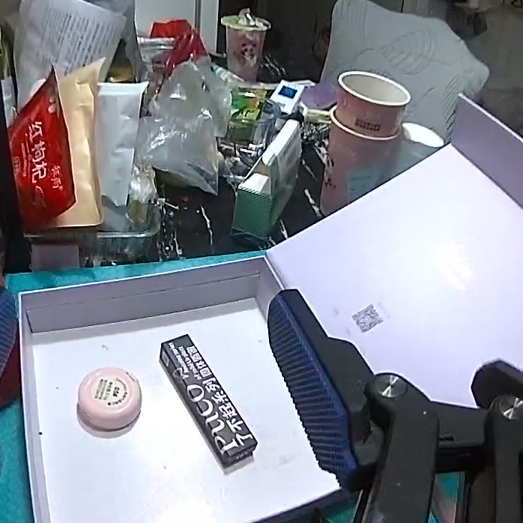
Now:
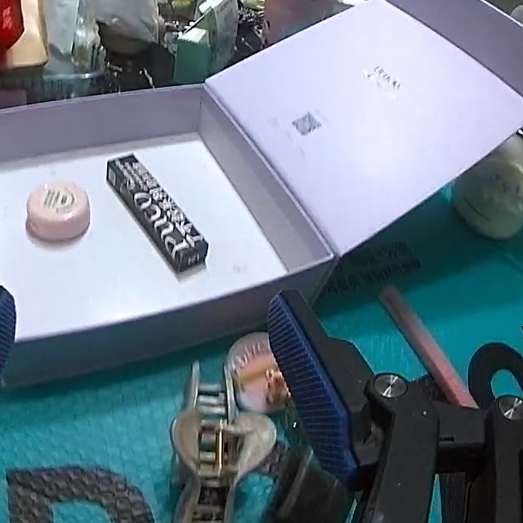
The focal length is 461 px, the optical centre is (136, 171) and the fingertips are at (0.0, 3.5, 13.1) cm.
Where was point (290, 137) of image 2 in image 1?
[350, 333]
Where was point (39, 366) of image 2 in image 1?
out of view
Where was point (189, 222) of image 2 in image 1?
[241, 418]
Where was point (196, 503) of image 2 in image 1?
out of view
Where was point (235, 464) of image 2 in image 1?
out of view
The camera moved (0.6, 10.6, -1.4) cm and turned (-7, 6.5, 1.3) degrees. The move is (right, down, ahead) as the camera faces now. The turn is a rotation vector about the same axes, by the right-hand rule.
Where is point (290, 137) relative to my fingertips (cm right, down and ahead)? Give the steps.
Match in image 1: (350, 333)
Lens distortion: too large to triangulate
Estimated depth: about 34.9 cm
Right of the camera: about 12.1 cm
Down from the camera: about -2.7 cm
From the fingertips = (right, down, depth) - fingertips = (12.1, -2.7, 34.9) - (0.0, 3.5, 13.1) = (12.1, -6.2, 21.8) cm
Between the fingers? no
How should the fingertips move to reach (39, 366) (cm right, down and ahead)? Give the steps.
Match in image 1: out of view, so can't triangulate
Estimated depth: about 24.9 cm
Right of the camera: about -5.7 cm
Down from the camera: about 11.4 cm
From the fingertips = (right, down, depth) - fingertips = (-5.7, 11.4, 24.9) - (0.0, 3.5, 13.1) = (-5.7, 7.9, 11.8) cm
Between the fingers? no
